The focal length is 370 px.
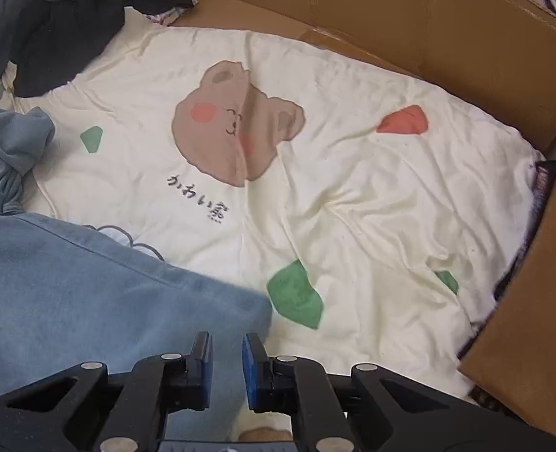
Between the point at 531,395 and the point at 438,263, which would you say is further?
the point at 438,263

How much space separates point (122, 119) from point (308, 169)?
0.992 feet

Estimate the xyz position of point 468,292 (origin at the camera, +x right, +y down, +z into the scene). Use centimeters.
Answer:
(21.1, 6.8, 36.1)

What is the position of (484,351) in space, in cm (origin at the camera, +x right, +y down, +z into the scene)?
(19.5, 11.0, 28.8)

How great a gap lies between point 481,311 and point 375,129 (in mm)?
266

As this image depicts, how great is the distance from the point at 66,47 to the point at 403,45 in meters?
0.60

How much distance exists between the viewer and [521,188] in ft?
1.32

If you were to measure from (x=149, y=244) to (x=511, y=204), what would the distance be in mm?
457

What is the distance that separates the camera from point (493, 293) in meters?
0.35

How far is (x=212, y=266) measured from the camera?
40.6cm

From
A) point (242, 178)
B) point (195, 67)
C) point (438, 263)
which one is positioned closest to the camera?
point (438, 263)

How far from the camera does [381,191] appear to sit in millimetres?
430

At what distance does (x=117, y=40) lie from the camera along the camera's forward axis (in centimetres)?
58.7

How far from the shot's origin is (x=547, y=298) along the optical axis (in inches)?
10.75

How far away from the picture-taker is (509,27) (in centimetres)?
33.5

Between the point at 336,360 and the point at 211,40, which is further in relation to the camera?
the point at 211,40

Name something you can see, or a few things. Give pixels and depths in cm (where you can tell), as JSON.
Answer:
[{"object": "cream bedspread", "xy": [357, 195], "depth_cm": 43.1}, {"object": "cream bear-print bedsheet", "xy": [333, 195], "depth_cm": 43.3}, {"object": "garment", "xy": [37, 284]}]

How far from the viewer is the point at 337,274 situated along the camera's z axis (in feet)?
1.28
